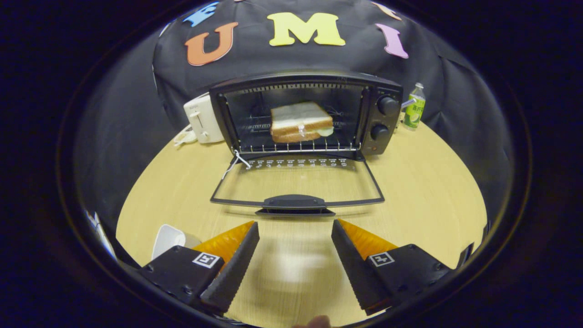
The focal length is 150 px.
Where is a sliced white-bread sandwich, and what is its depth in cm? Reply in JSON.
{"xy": [301, 120], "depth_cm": 23.7}
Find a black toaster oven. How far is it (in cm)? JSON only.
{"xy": [386, 120], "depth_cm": 21.4}
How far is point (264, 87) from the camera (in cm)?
18.5
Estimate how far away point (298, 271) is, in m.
0.145
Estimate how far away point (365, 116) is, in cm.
21.9
